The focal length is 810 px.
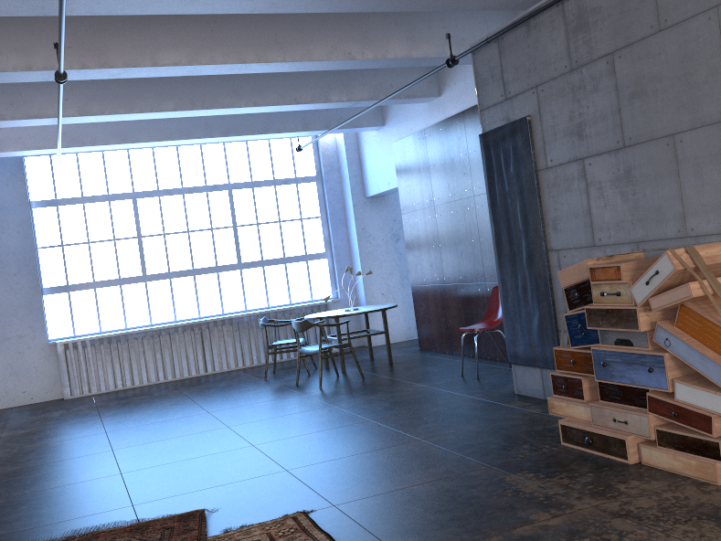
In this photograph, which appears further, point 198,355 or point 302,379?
point 198,355

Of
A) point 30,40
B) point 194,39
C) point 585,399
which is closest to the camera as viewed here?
point 585,399

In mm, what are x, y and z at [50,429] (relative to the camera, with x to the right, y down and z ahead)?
(-3587, 1837, 9458)

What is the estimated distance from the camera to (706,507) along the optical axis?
13.3 feet

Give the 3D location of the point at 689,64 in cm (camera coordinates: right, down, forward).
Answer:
(212, -133, 517)

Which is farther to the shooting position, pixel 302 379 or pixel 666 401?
pixel 302 379

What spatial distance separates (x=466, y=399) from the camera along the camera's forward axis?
25.5 feet

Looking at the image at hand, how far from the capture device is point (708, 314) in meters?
4.42

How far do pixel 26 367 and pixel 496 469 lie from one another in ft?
29.4

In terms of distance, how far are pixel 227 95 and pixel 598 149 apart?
5.02m

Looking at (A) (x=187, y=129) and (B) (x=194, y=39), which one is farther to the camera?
(A) (x=187, y=129)

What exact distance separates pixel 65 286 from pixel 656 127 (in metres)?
9.56

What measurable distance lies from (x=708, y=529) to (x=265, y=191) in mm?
10594

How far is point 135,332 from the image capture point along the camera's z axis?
488 inches

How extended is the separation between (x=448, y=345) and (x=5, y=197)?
6865mm

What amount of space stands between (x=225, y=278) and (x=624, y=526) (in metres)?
10.0

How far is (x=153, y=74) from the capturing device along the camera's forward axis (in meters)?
7.67

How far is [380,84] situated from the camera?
10.3 m

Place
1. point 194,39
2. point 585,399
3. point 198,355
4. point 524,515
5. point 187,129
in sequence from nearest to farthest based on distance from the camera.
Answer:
1. point 524,515
2. point 585,399
3. point 194,39
4. point 187,129
5. point 198,355

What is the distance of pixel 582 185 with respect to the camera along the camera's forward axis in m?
6.37

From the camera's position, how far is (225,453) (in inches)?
270

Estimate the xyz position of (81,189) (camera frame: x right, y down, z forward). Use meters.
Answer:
(-4.29, -1.25, 12.52)

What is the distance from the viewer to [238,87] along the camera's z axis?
382 inches
